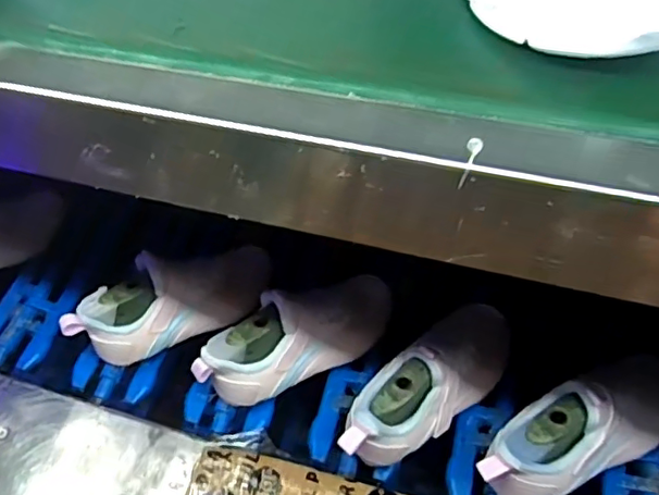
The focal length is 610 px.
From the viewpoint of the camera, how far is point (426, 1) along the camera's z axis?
0.395 metres

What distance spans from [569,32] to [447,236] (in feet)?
0.415

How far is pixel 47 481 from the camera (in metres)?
0.565

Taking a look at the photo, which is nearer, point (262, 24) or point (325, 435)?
point (262, 24)

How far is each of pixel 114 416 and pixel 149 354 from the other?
77 mm

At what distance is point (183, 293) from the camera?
0.659m

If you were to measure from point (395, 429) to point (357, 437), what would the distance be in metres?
0.037

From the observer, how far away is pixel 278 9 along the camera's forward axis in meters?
0.397

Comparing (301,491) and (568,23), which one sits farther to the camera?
(301,491)

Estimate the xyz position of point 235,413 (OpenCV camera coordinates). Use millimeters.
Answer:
(-103, 178, 650)

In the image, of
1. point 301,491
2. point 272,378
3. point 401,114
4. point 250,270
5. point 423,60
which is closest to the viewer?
point 401,114

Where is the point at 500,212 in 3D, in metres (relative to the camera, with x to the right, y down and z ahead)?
(0.085, -0.018, 0.325)

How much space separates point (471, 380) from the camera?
644mm

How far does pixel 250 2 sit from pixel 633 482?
1.848 feet

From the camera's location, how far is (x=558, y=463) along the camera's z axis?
1.860 feet

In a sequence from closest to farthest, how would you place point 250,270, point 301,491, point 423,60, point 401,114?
point 401,114, point 423,60, point 301,491, point 250,270

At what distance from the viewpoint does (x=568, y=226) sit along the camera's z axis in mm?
322

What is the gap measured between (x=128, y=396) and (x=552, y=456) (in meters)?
0.426

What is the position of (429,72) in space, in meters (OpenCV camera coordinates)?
(0.055, -0.100, 0.356)

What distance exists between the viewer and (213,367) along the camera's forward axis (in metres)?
0.595

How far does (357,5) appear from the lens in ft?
1.308

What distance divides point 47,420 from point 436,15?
20.77 inches

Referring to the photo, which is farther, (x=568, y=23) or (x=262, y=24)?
(x=262, y=24)
